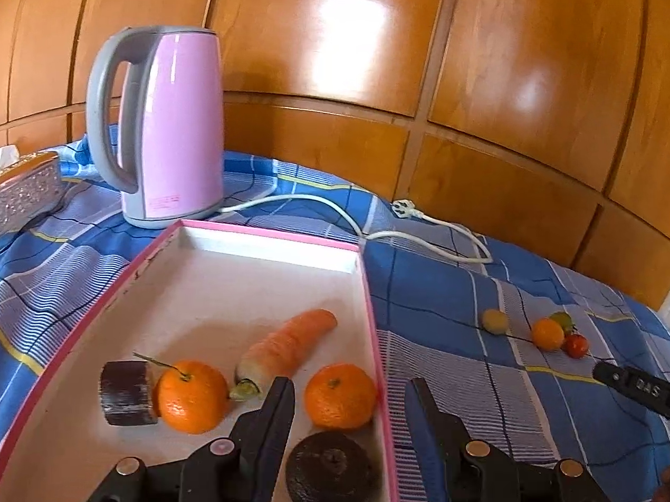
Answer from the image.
Query: If the dark wrinkled fruit located at (328, 469) stays put and the pale pink kettle located at (164, 166) is nudged sideways toward it, is the pale pink kettle located at (164, 166) nudged left or right? Return JSON.
Result: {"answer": "right"}
Query: If the two objects were slid sideways until they lined up along the camera's line of sight, which would be blocked from view, the dark wrinkled fruit located at (328, 469) or the pale pink kettle located at (164, 166)? Return JSON.
Result: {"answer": "the pale pink kettle"}
Query: If you read the photo like a line of Hebrew text, does the pink tray located at (206, 290) come before or after the middle? Return JSON.
Result: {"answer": "after"}
Query: If the carrot located at (278, 355) and the pale pink kettle located at (164, 166) were packed into a tray keeping their left-to-right order from the photo, which end would the carrot located at (278, 355) go in, left or right? Return JSON.
Result: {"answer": "right"}
Query: If you spun the picture half a turn, which of the dark wrinkled fruit located at (328, 469) or the carrot located at (278, 355) would sit higher in the frame? Return JSON.
Result: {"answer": "the dark wrinkled fruit"}
